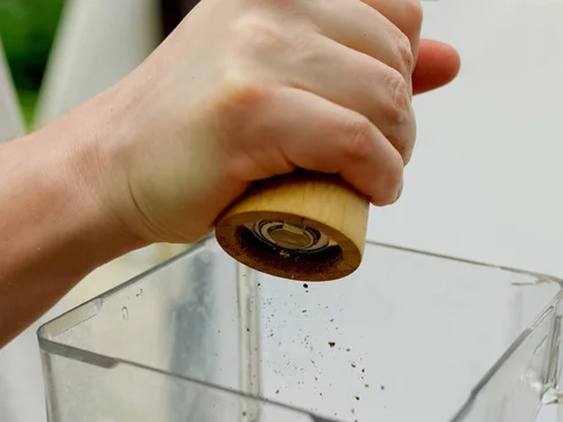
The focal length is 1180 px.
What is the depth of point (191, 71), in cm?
47.0
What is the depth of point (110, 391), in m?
0.526
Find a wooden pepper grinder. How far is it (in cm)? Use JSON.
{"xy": [297, 227], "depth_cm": 45.7}
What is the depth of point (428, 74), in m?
0.568
